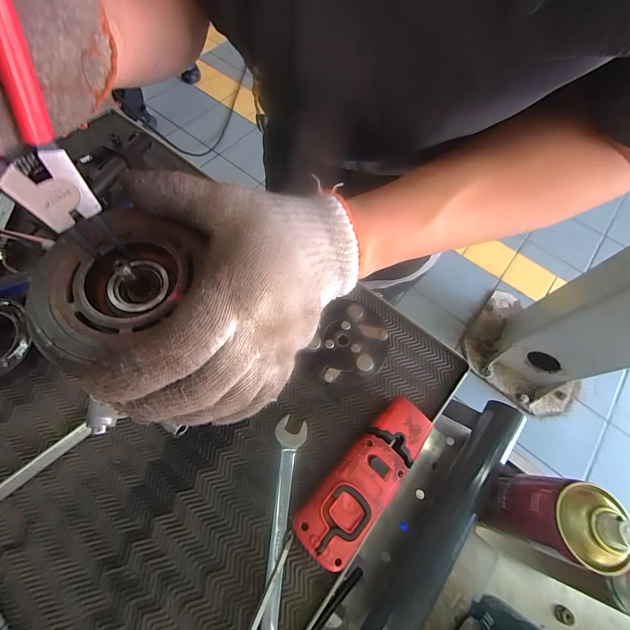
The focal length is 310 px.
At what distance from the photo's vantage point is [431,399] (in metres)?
0.348

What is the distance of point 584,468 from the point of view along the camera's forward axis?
1085 millimetres

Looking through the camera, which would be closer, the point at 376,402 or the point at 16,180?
the point at 16,180

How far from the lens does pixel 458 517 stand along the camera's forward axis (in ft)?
1.046

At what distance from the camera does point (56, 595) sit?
0.837 feet

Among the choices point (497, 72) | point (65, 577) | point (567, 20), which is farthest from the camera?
point (65, 577)

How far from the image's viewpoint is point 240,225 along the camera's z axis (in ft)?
0.555

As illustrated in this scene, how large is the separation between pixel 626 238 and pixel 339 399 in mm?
1736

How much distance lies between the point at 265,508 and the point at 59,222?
28.3 cm

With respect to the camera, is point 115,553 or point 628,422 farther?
point 628,422

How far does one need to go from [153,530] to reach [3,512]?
0.471 ft

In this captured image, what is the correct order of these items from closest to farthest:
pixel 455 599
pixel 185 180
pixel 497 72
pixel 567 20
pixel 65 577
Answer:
pixel 567 20 → pixel 497 72 → pixel 185 180 → pixel 65 577 → pixel 455 599

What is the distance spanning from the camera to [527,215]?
0.229m

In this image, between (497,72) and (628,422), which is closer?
(497,72)

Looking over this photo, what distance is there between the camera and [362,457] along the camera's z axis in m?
0.293

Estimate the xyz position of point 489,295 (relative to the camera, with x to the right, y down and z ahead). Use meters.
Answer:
(0.759, -0.086, 1.332)

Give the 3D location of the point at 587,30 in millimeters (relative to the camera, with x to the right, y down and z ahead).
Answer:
(102, -107, 115)

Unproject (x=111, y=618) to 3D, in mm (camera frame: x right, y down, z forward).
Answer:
(-166, 247, 250)

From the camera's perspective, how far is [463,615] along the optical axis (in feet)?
1.038

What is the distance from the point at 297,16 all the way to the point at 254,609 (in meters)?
0.439

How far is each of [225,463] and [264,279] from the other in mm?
234

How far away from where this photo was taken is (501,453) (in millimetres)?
331

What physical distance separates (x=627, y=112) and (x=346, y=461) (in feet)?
1.068
